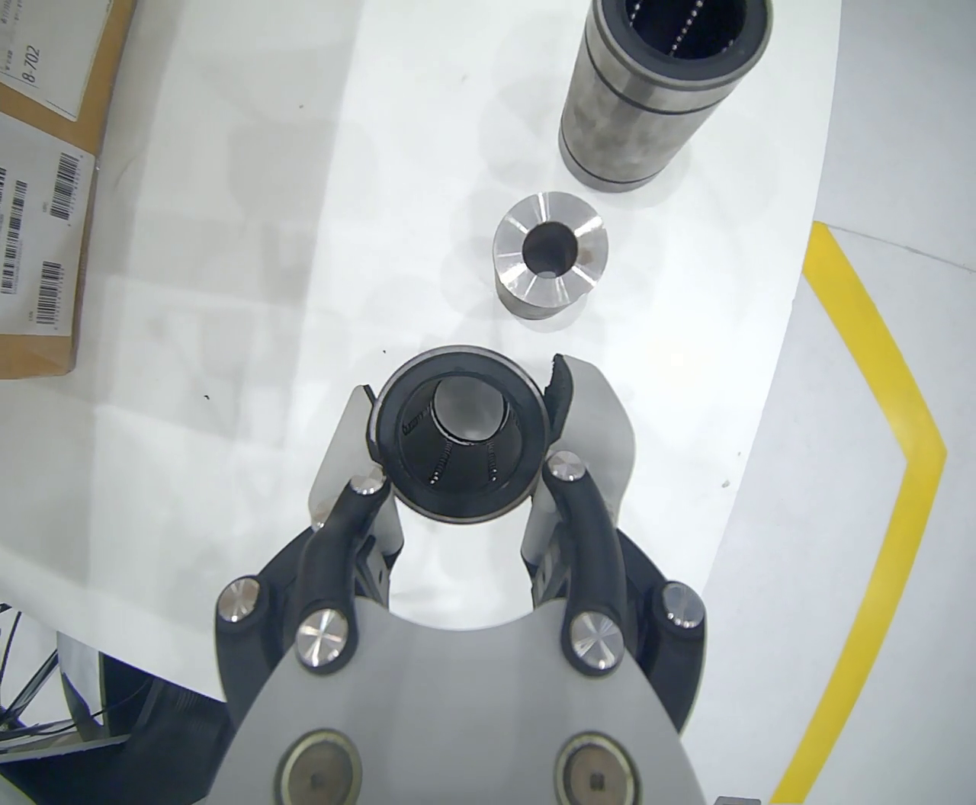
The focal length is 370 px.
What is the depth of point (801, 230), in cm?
15.3
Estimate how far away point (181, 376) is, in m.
0.191
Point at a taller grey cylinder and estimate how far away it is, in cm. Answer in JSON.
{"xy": [650, 107], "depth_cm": 10.3}
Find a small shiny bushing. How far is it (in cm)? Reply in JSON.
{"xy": [549, 255], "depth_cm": 12.3}
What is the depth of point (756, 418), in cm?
16.4
